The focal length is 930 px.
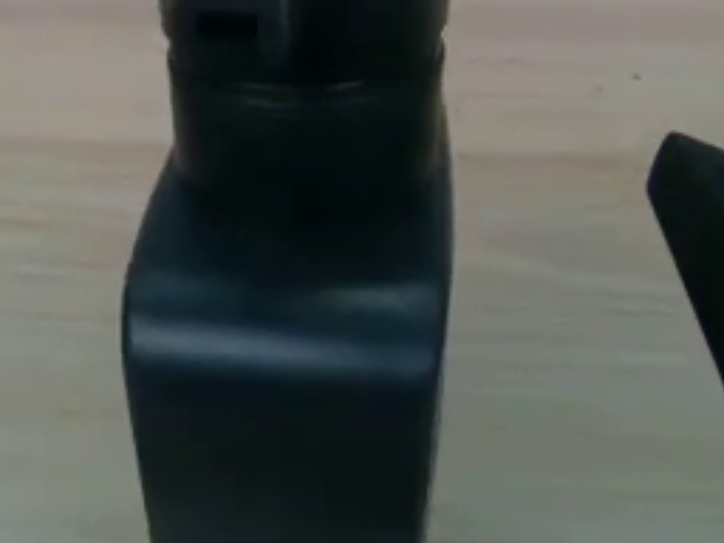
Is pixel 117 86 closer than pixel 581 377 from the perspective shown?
No

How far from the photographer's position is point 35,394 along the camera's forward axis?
0.23m

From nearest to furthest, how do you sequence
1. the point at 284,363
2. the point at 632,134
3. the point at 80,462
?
the point at 284,363 → the point at 80,462 → the point at 632,134

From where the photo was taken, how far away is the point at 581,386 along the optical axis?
23.6cm

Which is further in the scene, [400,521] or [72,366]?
[72,366]

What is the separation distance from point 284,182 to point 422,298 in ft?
0.06

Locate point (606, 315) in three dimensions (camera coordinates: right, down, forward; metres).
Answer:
(0.062, 0.011, 0.255)

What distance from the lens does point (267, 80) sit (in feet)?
0.29

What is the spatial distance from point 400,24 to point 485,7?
315 mm

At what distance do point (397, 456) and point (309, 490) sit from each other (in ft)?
0.04

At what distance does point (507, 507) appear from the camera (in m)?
0.21

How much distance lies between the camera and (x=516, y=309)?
25.5 cm

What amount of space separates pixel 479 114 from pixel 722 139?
7.7cm

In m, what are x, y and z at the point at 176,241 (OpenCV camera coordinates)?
(-0.020, -0.003, 0.099)

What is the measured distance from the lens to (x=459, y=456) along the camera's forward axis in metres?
0.22

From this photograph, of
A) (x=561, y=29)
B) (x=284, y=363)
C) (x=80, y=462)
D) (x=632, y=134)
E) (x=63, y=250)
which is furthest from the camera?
(x=561, y=29)

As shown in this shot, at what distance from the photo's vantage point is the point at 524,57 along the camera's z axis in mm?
356

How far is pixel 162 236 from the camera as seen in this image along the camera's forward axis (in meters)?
0.10

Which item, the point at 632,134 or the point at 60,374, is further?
the point at 632,134

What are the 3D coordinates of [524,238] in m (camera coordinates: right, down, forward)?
(0.045, -0.010, 0.277)

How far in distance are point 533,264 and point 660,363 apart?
44 millimetres

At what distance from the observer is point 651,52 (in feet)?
1.18

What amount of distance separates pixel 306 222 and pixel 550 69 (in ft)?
0.89
